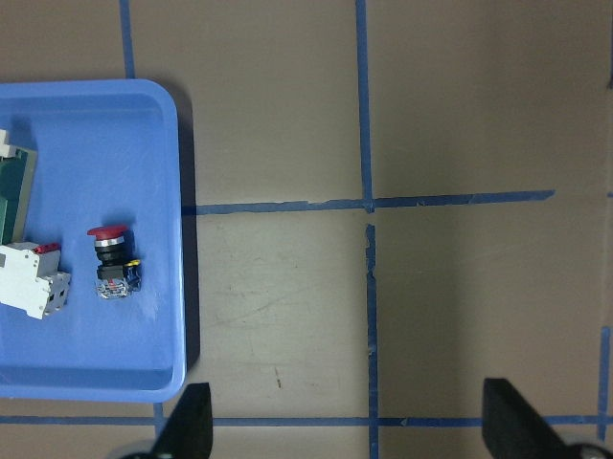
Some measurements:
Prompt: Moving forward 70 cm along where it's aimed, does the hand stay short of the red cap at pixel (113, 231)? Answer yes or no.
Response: no

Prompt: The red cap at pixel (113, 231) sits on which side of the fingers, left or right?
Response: From what I can see, left.

